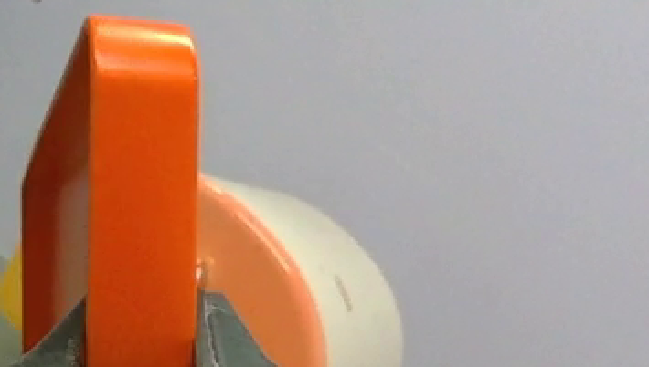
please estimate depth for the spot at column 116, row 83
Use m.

It's about 0.116 meters away.

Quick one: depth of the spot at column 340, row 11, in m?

About 0.687 meters from the camera.

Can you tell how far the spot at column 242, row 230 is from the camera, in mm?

438 millimeters, roughly.

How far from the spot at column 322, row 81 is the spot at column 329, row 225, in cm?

roughly 17.0 centimeters

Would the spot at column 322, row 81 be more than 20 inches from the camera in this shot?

yes

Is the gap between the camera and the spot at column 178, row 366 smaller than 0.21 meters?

yes

